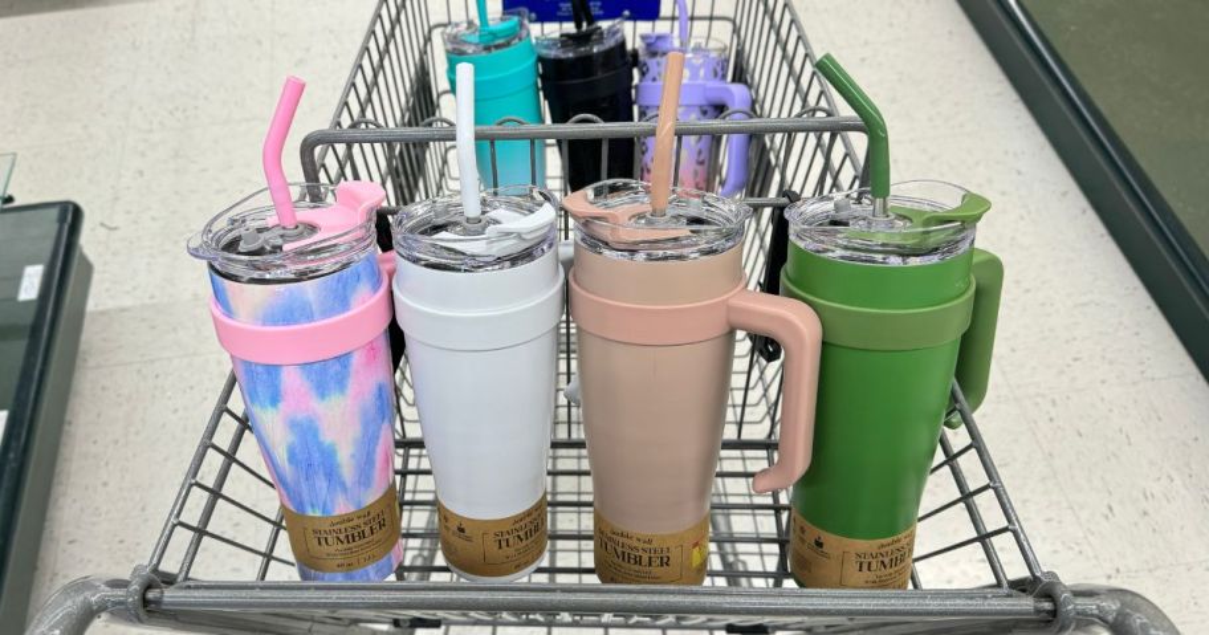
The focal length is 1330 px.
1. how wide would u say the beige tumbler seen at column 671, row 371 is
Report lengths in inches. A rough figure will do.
approximately 5 inches
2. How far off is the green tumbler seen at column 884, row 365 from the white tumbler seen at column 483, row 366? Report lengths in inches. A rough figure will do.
approximately 9 inches
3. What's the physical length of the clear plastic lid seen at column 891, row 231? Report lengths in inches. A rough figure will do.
approximately 4 inches
